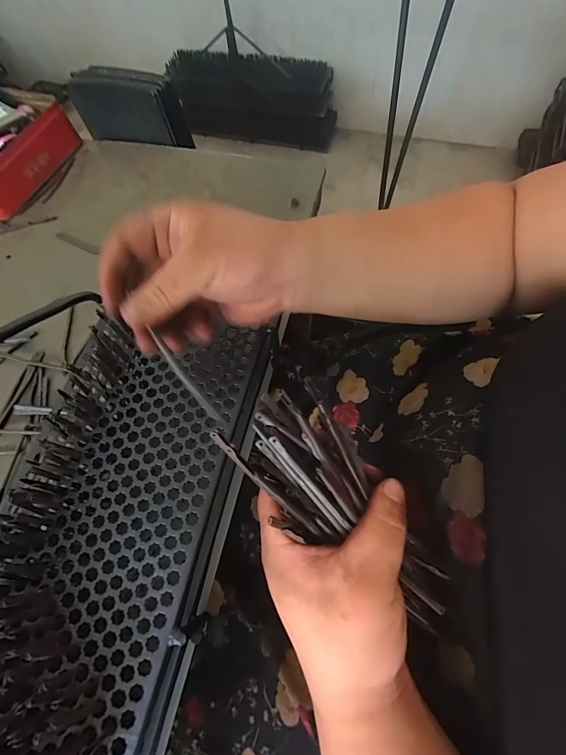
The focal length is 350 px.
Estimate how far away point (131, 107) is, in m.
0.496
